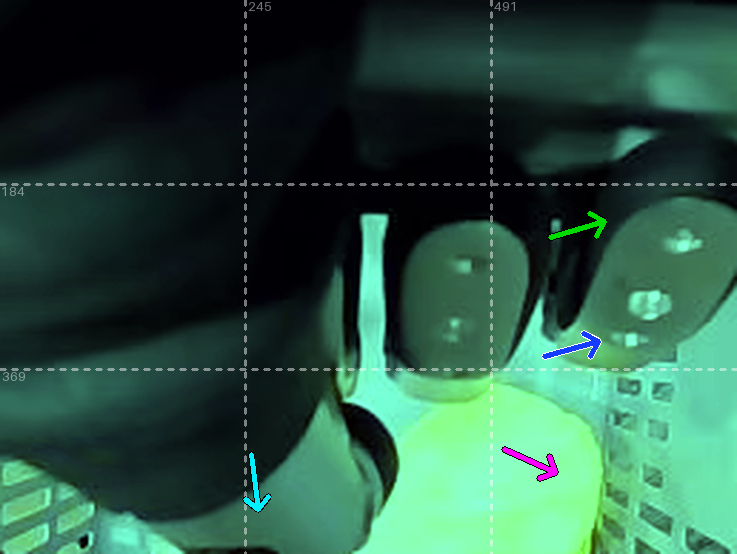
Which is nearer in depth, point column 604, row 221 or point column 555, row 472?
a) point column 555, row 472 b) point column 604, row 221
b)
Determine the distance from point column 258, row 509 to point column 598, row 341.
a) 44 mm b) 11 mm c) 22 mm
a)
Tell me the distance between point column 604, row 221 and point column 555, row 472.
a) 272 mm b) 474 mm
a)
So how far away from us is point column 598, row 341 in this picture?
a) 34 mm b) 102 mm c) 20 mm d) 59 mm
b)
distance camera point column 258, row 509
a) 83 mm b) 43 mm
a)
